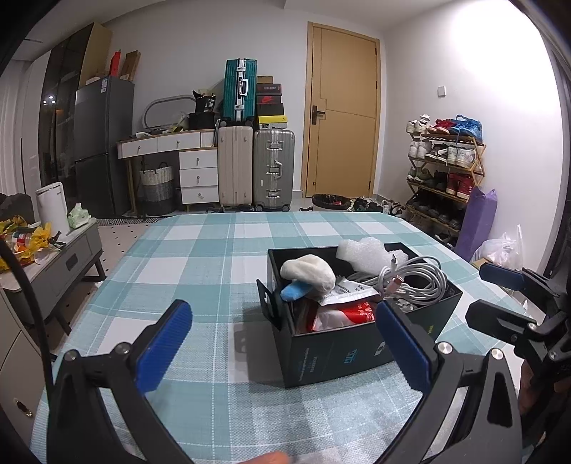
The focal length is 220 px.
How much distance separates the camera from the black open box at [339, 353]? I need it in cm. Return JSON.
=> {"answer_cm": 14.3}
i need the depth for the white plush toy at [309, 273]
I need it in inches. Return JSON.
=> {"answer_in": 6.2}
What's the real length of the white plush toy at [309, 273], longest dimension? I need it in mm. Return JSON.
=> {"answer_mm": 41}
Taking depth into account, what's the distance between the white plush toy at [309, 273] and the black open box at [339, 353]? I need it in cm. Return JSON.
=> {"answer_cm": 6.6}
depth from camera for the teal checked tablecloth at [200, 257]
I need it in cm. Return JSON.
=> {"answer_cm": 34.8}
